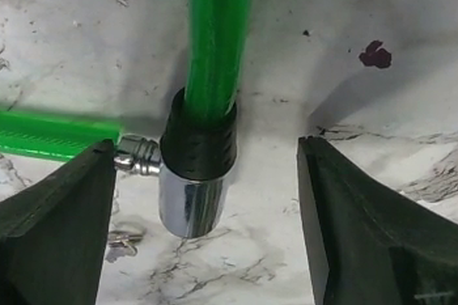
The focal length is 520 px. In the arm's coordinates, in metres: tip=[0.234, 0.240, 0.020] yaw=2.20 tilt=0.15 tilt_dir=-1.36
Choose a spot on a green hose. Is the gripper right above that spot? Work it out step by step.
Green hose: pixel (35, 135)
Spot straight below the gripper: (212, 150)
Offset right in the picture ≈ -0.056 m
Offset up in the picture ≈ -0.004 m
Picture right, in the arm's axes = (cos(yaw), sin(yaw)) = (cos(2.20), sin(2.20)) = (-0.589, 0.808)
Picture up, in the arm's axes = (-sin(yaw), cos(yaw)) = (-0.808, -0.589)
Move = offset right × picture right + offset up × picture up = -0.056 × (-0.589, 0.808) + (-0.004) × (-0.808, -0.589) = (0.036, -0.043) m
New position = tip + move = (0.234, 0.240) + (0.036, -0.043) = (0.270, 0.197) m
Distance to move = √(0.036² + (-0.043)²) = 0.056 m
Lined up (within 0.02 m)? 0.056 ≥ 0.02, so no
